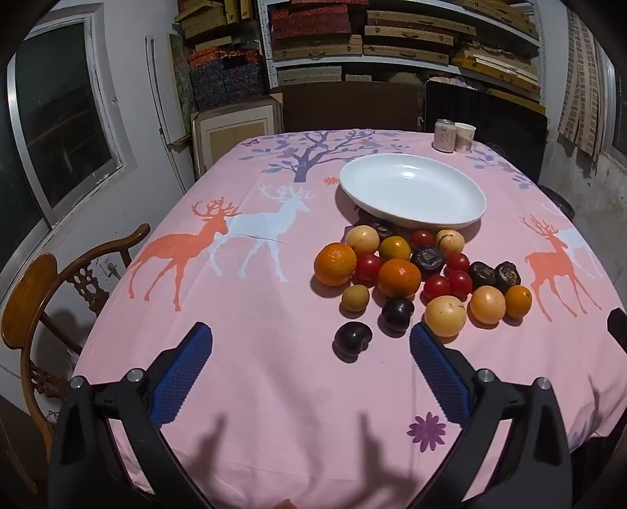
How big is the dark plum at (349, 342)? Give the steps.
Physical size ≈ 3.1 cm
Endpoints: (343, 354), (361, 322)
Size in the image = √((361 - 343)² + (354 - 322)²) = 37 px
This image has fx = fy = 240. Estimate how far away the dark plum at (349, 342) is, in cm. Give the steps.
Distance from the camera = focal length × physical size / size in the image = 240 × 3.1 / 37 = 20.1 cm
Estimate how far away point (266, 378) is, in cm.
19.1
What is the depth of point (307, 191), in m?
0.42
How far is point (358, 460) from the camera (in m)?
0.13
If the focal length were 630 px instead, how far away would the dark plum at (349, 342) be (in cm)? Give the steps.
Distance from the camera = focal length × physical size / size in the image = 630 × 3.1 / 37 = 52.8 cm
